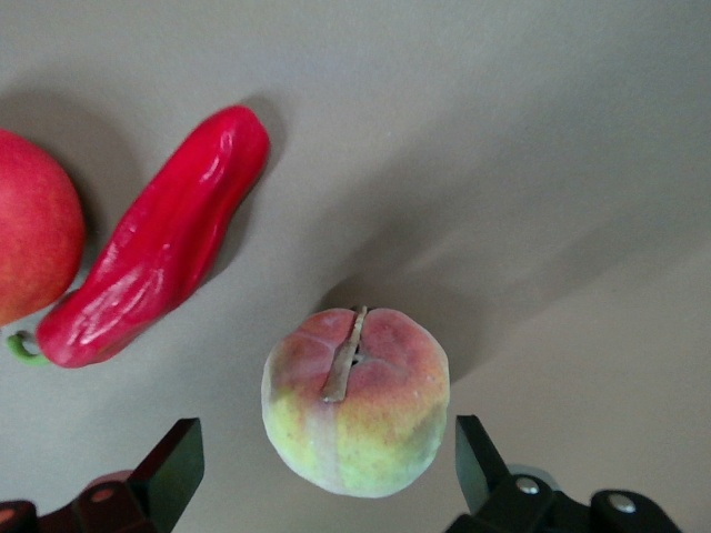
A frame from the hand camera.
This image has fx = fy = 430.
After rotating the image 360 degrees, does the chili at (x=162, y=267) appear to the left of the red fruit at (x=33, y=229)?
a: yes b: no
b: no
To tow the chili at (x=162, y=267) farther from the red fruit at (x=33, y=229), which way should the robot drag it, right or left?
a: left b: right
b: right
